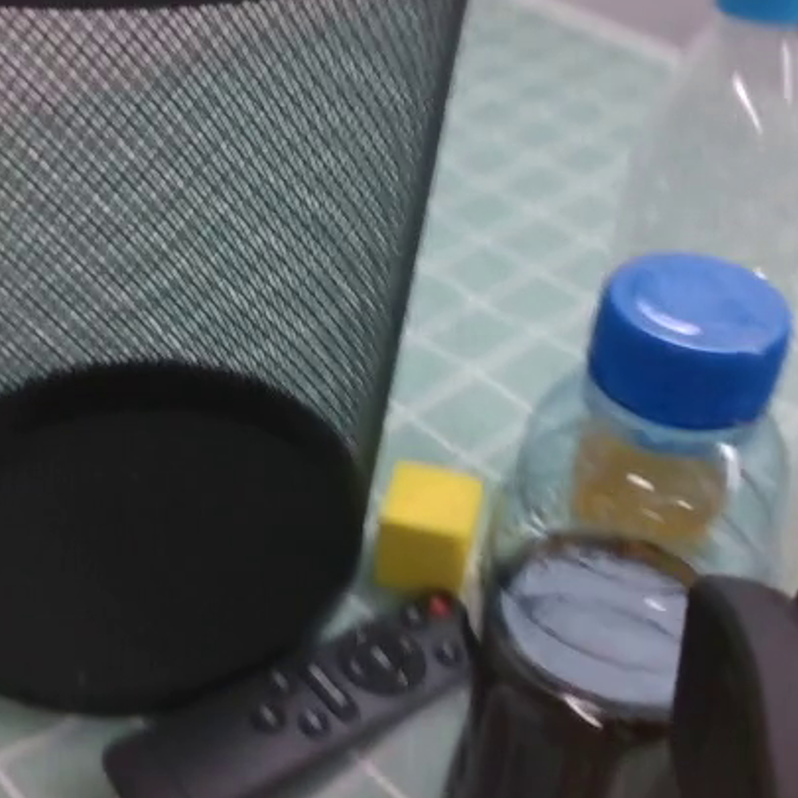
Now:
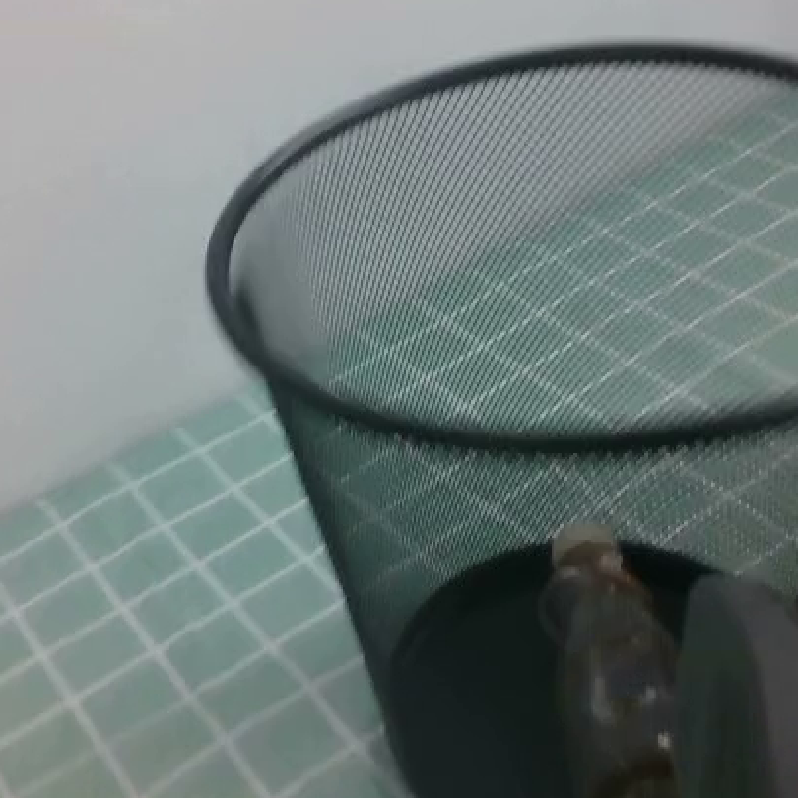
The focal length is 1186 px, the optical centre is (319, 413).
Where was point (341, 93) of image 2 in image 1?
out of view
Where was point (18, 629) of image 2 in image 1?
out of view
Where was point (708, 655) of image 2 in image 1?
on the gripper
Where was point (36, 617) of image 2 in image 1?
out of view
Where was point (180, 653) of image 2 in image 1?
out of view
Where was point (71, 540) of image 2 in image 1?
out of view
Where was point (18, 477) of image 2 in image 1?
out of view
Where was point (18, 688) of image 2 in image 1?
out of view
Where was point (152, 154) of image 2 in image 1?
out of view
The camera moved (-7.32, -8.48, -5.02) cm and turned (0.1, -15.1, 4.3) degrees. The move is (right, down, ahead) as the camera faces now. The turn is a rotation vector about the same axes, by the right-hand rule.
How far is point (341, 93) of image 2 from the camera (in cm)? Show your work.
Match in image 1: out of view, so can't triangulate
Depth by eye ~ 72.0 cm
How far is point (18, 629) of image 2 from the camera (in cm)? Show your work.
Match in image 1: out of view, so can't triangulate
Depth by eye ~ 64.4 cm
